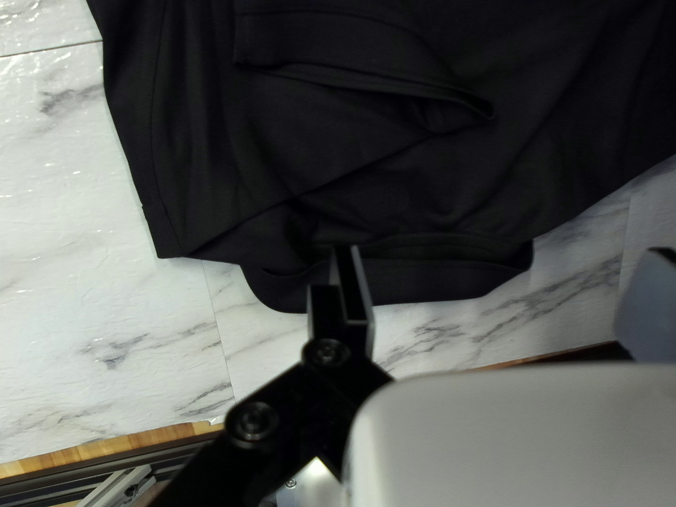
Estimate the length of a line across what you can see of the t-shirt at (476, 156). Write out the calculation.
Physical size ≈ 35.1 cm
Opposite edges: (126, 156), (669, 156)
Apparent size = 669 − 126 = 543 px
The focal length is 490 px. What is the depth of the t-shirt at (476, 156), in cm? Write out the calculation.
Distance = focal length × physical size / apparent size = 490 × 35.1 / 543 = 31.7 cm
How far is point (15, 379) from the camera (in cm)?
34.8
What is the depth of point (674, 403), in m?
0.073
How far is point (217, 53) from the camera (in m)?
0.276
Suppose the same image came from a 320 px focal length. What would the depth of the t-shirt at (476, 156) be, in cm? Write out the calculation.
Distance = focal length × physical size / apparent size = 320 × 35.1 / 543 = 20.7 cm
